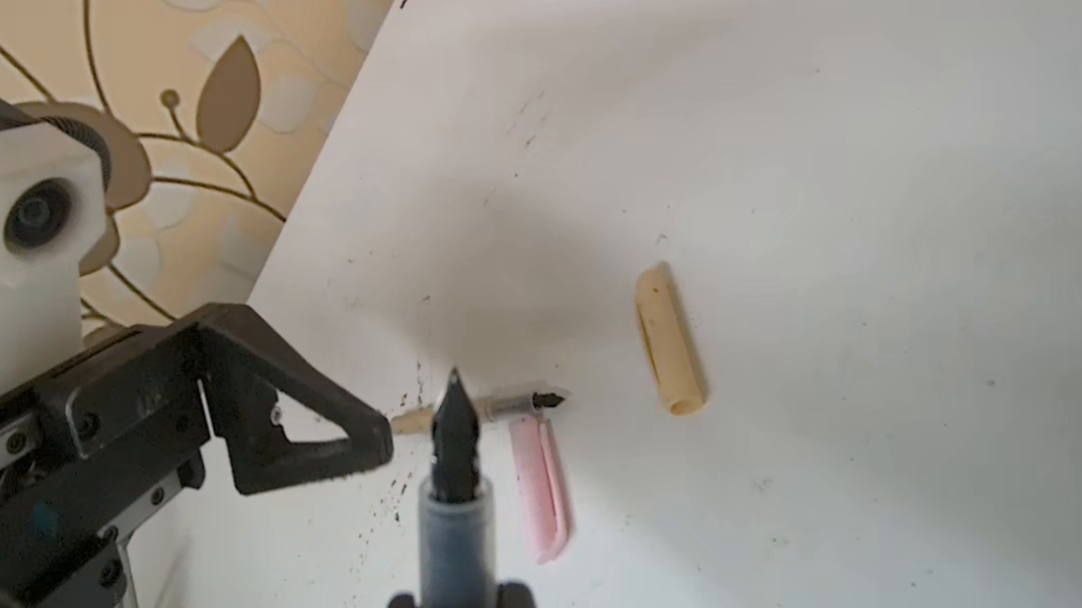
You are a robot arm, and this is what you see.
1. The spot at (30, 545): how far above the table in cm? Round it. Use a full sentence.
The spot at (30, 545) is 18 centimetres above the table.
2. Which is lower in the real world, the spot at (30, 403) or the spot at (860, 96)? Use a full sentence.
The one that's lower is the spot at (860, 96).
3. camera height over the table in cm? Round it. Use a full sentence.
The camera is 23 centimetres above the table.
